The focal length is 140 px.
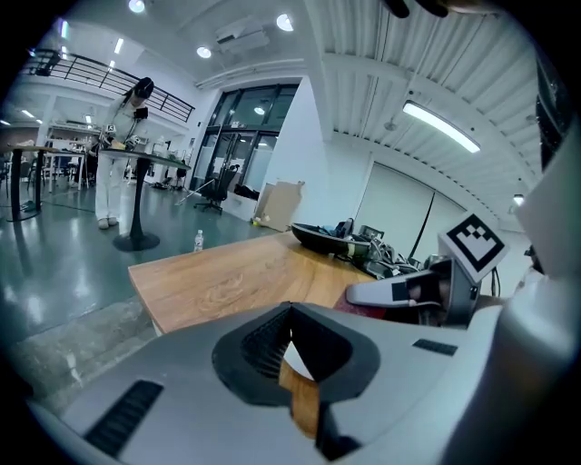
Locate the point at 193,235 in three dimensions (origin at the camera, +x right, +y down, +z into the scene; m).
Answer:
(-1.289, 0.033, 1.623)

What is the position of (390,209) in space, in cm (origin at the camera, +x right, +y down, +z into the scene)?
(235.4, -55.8, 275.7)

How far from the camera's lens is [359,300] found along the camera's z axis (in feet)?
0.474

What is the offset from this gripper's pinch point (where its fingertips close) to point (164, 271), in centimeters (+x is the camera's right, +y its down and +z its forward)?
(-27.1, 2.6, 11.4)

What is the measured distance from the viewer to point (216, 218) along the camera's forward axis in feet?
8.561

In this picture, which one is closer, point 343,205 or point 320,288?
point 320,288

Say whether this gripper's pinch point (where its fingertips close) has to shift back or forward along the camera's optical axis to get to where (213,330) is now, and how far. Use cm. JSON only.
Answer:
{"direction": "back", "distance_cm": 4.8}

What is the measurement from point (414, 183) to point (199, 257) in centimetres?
408.1

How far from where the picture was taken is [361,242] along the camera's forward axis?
0.622m

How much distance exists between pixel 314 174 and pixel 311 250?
278.1 cm

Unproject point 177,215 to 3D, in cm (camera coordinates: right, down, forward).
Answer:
(-195.9, -30.6, 199.1)

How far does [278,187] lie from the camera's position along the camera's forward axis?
10.664ft

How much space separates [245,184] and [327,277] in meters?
4.098

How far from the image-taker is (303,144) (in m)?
2.989

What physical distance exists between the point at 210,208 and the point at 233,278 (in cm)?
345.5

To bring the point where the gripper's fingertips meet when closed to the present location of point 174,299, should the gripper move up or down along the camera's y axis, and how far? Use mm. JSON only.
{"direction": "down", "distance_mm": 58}

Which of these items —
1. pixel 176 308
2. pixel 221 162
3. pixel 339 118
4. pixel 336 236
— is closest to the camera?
pixel 176 308

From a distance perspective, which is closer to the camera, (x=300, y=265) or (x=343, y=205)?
(x=300, y=265)

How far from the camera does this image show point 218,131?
13.015 ft

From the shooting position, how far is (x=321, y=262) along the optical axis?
1.919 ft

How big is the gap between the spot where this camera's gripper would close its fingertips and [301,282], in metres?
0.282

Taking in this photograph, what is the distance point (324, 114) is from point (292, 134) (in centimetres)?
126.2

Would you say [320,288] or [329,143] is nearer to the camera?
[320,288]

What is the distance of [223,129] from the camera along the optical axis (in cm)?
387.1

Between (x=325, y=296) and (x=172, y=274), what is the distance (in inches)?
14.40

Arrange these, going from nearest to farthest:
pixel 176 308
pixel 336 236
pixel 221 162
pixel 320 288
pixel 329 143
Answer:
pixel 176 308 < pixel 320 288 < pixel 336 236 < pixel 329 143 < pixel 221 162

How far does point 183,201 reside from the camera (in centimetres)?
294.0
